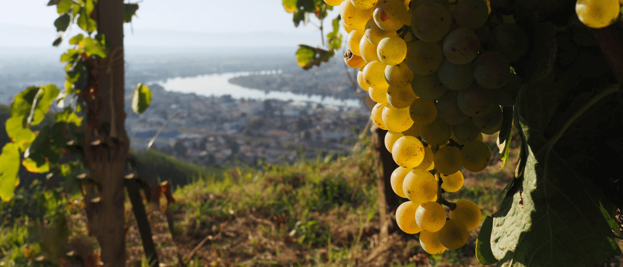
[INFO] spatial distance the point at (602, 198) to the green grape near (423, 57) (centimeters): 9.3
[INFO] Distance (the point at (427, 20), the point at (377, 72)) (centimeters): 3.8
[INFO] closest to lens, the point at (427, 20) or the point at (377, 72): point at (427, 20)
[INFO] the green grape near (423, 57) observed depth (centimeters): 16.3
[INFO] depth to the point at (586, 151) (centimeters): 17.2
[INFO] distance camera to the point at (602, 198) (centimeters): 17.3
